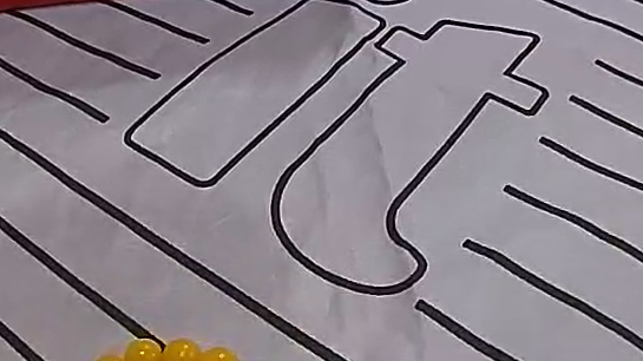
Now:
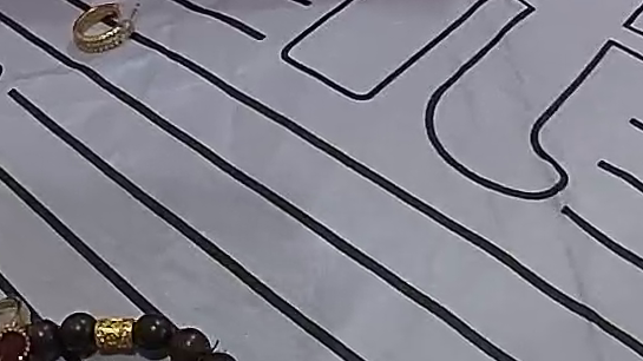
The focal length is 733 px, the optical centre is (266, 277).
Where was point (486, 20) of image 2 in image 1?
[348, 81]
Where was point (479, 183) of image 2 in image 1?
[324, 278]
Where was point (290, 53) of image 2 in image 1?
[134, 136]
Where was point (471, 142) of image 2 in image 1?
[318, 229]
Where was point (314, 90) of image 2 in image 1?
[154, 177]
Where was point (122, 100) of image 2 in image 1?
out of view
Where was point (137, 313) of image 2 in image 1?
out of view
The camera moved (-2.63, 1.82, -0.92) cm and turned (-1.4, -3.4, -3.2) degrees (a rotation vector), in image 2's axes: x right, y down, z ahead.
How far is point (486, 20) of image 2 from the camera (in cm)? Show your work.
Match in image 1: (348, 81)
Lens distortion: too large to triangulate
Depth by eye ≈ 18.7 cm
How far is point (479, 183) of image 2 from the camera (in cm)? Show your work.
Match in image 1: (324, 278)
Lens distortion: too large to triangulate
Depth by eye ≈ 15.7 cm
